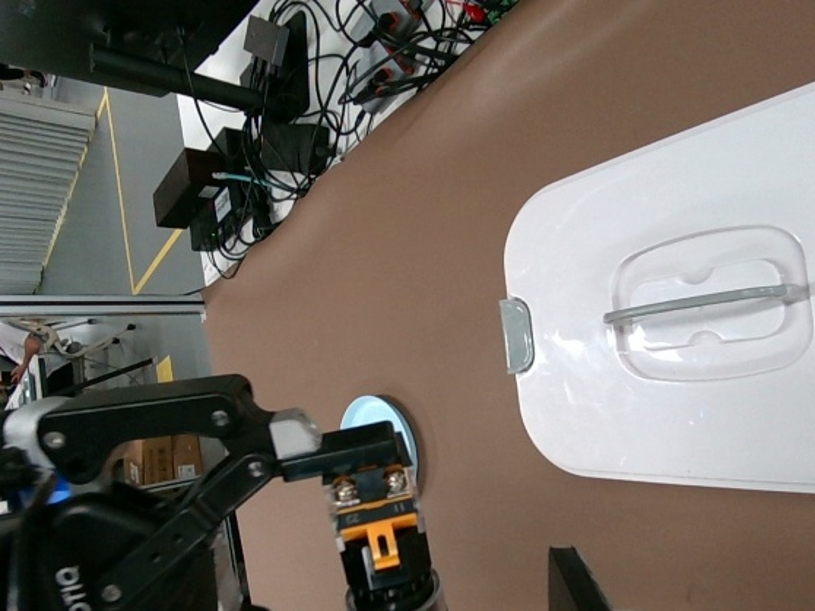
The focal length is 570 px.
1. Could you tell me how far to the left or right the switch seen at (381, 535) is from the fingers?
left: 0.2 centimetres
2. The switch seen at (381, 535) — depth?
around 19.5 centimetres
